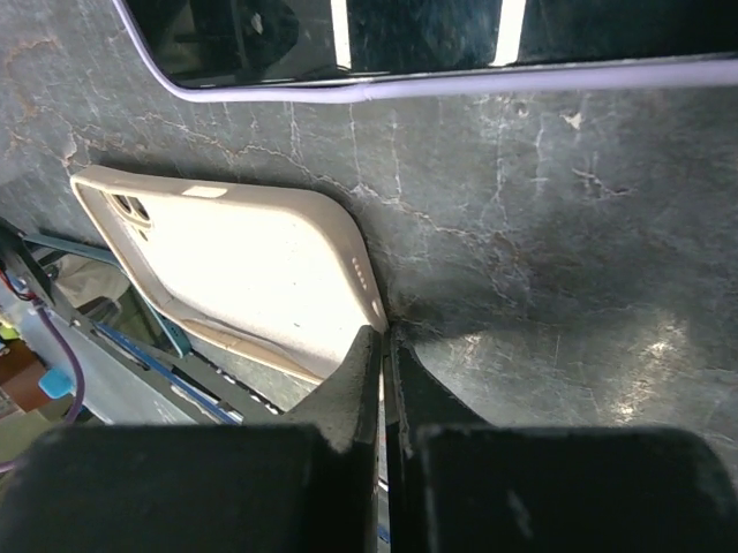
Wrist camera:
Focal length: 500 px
From the tips of the fingers, how far forward along the approach axis is the purple-rimmed phone?
Answer:
About 2.0 cm along the axis.
Determine whether the purple-rimmed phone is positioned to the right of the gripper in the frame. Return a boolean.
Answer:
false
